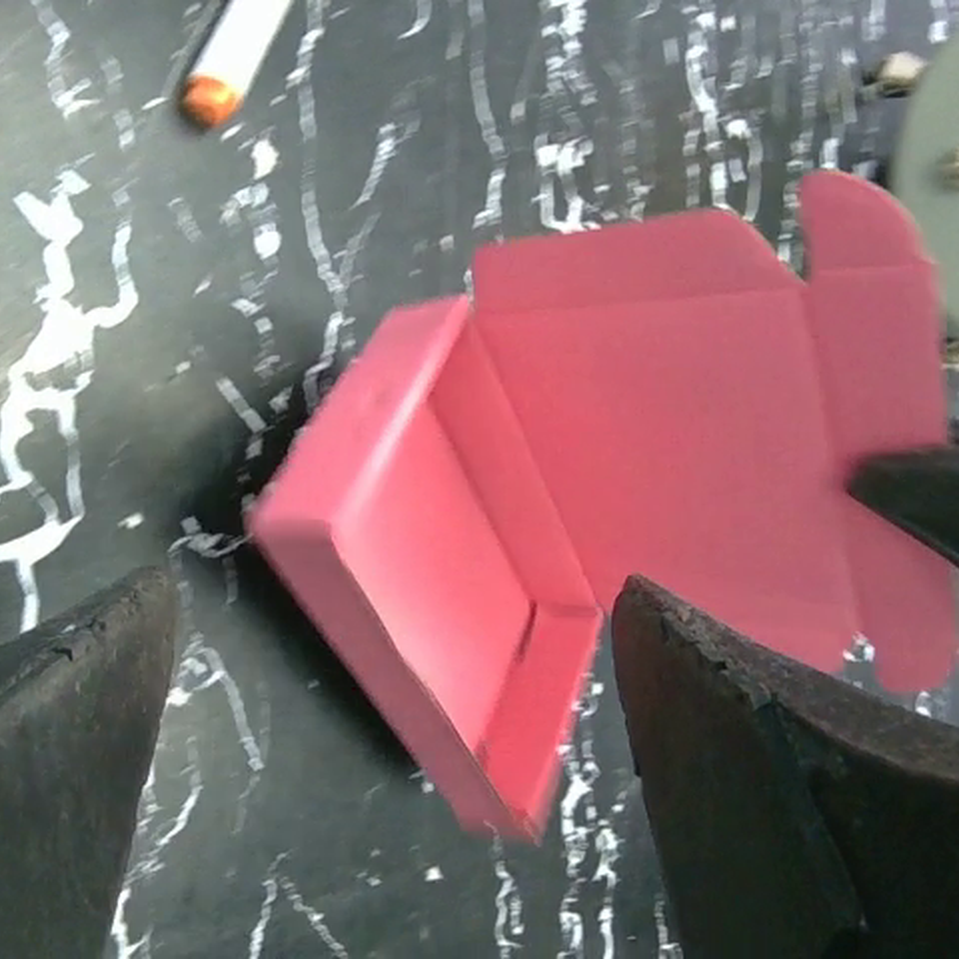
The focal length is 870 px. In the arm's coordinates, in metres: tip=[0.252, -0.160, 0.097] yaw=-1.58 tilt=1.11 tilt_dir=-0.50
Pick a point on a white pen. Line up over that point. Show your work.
White pen: pixel (234, 54)
Where the gripper would land: (159, 570)
Gap right in the image: about 0.011 m
Gap up in the image: about 0.126 m
Image right, in the arm's axes = (cos(yaw), sin(yaw)) = (cos(-1.58), sin(-1.58)) = (-0.009, -1.000)
Image up, in the arm's axes = (-sin(yaw), cos(yaw)) = (1.000, -0.009)
Move = gap right * image right + gap up * image up = 0.011 * (-0.009, -1.000) + 0.126 * (1.000, -0.009) = (0.126, -0.012) m
Target = tip + move = (0.252, -0.160) + (0.126, -0.012) = (0.378, -0.172) m
Length of the move = sqrt(0.126^2 + (-0.012)^2) = 0.127 m
Lined up to begin with (within 0.02 m)? 0.127 >= 0.02, so no
